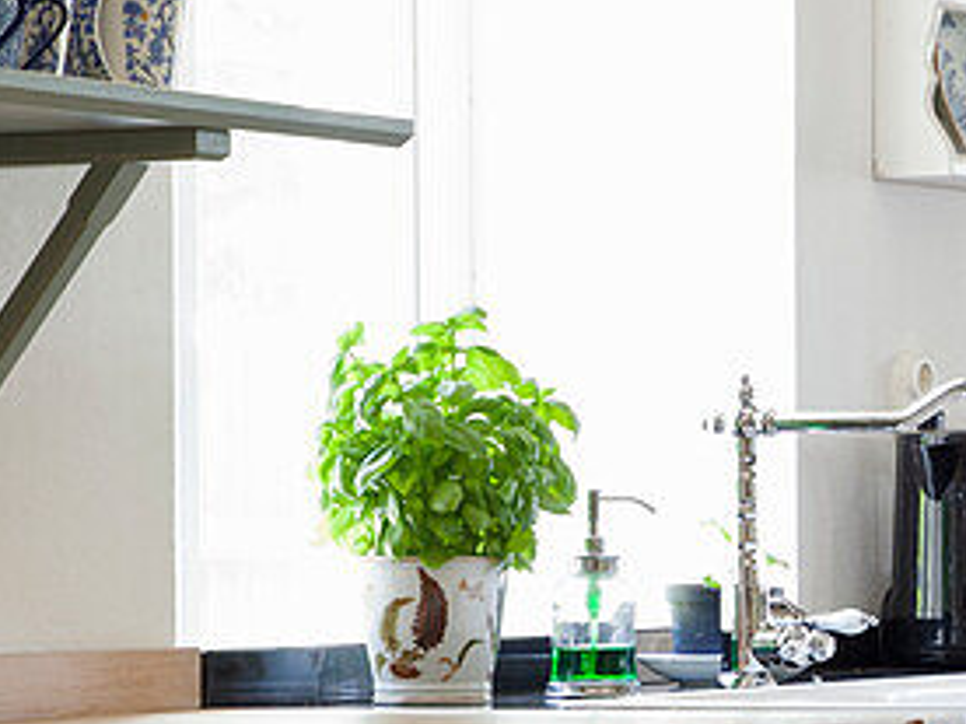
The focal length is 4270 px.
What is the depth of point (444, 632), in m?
3.416
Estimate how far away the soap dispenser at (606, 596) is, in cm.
370.3
